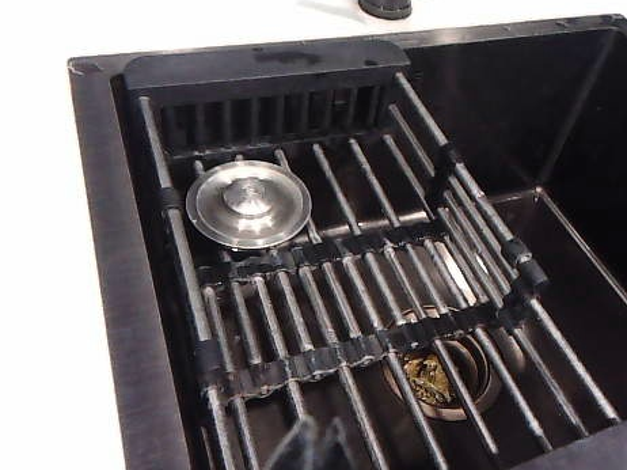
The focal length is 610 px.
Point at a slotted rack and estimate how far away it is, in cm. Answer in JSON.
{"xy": [437, 272], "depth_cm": 43.8}
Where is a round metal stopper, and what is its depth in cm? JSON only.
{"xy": [247, 204], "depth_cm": 42.9}
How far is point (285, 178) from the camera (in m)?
0.46
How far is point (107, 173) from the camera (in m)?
0.36
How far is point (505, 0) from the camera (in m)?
0.61
